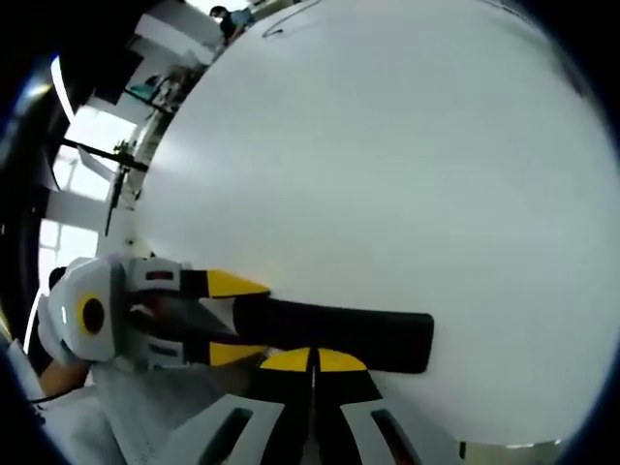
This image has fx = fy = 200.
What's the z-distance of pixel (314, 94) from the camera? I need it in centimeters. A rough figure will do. It's 18 centimeters away.
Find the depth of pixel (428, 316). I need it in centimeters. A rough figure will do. It's roughly 10 centimeters from the lens.
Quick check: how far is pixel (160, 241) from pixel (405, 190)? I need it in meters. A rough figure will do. Straight line: 0.41 meters.
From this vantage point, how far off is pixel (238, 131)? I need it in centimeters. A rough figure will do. Approximately 24 centimeters.
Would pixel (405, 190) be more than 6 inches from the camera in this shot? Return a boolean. false
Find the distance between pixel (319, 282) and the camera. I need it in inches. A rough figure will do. Roughly 6 inches from the viewpoint.
